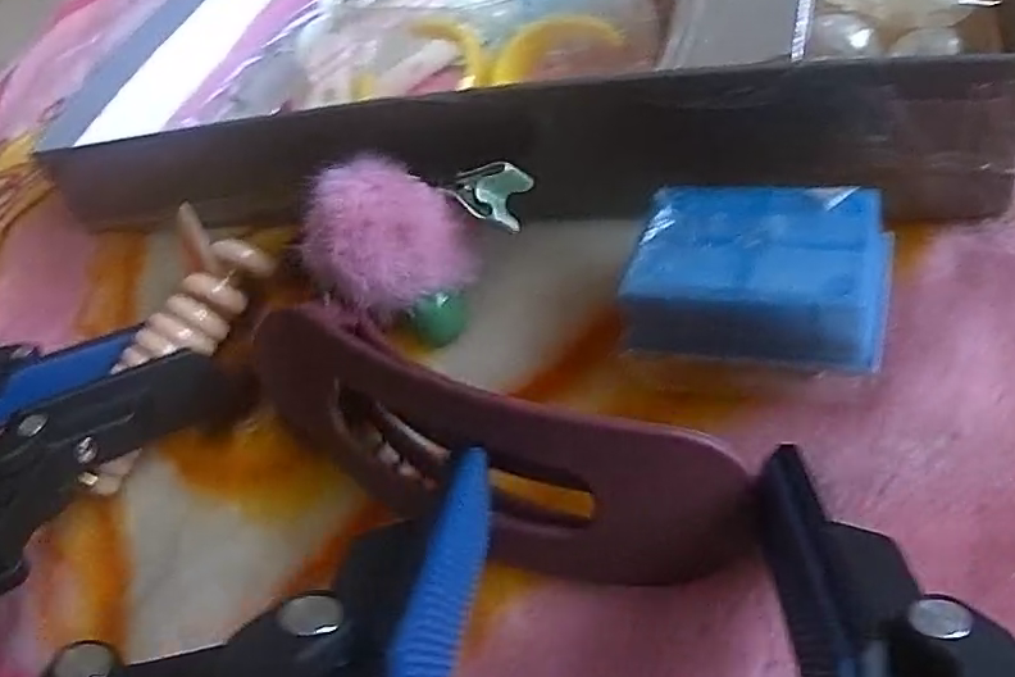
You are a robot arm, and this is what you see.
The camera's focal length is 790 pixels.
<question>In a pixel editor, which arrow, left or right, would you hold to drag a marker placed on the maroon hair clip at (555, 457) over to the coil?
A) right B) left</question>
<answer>B</answer>
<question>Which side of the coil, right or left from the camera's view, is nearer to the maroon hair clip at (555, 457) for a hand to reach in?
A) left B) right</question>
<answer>B</answer>
